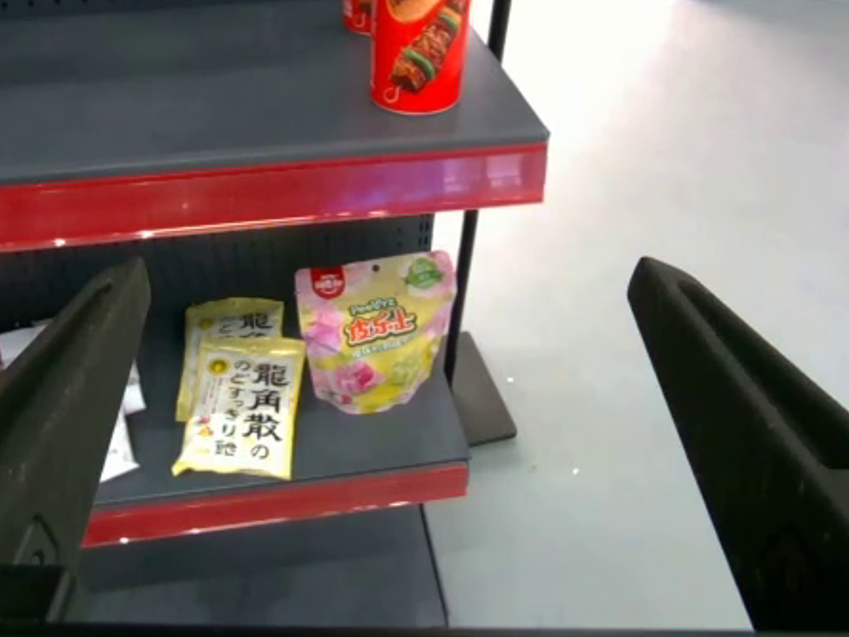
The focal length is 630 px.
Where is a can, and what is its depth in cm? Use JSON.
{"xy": [422, 2], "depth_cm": 39.2}
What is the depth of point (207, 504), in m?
0.712
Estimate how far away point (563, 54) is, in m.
2.582
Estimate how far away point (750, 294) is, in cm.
170.4
